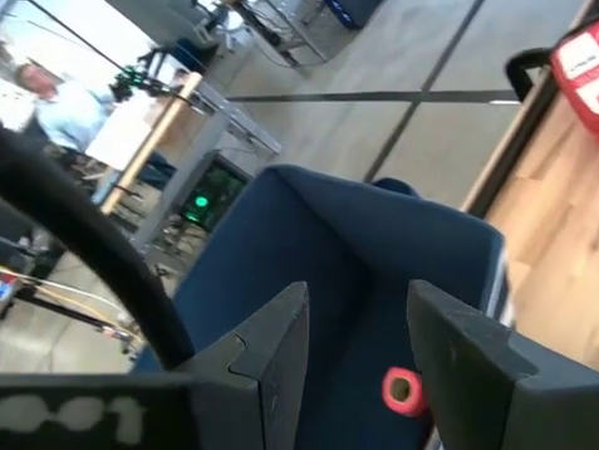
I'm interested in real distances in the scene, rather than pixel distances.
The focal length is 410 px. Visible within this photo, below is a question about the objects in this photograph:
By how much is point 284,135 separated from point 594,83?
2.970 metres

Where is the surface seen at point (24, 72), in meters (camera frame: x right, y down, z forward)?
(-2.101, -1.168, 3.226)

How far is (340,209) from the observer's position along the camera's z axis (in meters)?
0.408

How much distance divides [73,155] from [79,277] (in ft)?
2.781

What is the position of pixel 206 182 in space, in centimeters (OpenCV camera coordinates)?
(-60.8, -27.7, 272.5)

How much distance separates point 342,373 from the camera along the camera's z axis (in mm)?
549

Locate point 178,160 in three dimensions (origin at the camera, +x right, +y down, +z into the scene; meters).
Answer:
(-0.827, -0.446, 2.861)

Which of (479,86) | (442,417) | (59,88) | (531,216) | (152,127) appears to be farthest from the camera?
(59,88)

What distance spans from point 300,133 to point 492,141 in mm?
1674

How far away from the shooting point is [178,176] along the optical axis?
9.148 feet

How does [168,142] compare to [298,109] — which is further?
[298,109]

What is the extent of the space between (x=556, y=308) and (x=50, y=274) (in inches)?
121.52

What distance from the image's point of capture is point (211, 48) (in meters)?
4.984

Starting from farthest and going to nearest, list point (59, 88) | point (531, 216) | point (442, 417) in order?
point (59, 88)
point (531, 216)
point (442, 417)

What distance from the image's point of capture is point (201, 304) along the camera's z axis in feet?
1.402

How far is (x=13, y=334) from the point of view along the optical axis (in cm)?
378.5

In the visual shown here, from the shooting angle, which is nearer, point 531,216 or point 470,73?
point 531,216

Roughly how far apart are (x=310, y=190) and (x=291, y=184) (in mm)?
28

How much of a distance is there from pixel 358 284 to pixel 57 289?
296.8cm

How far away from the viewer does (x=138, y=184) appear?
2819mm

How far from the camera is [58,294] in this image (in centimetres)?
293.1

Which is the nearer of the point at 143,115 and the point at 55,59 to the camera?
the point at 143,115

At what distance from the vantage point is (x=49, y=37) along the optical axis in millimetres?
3383
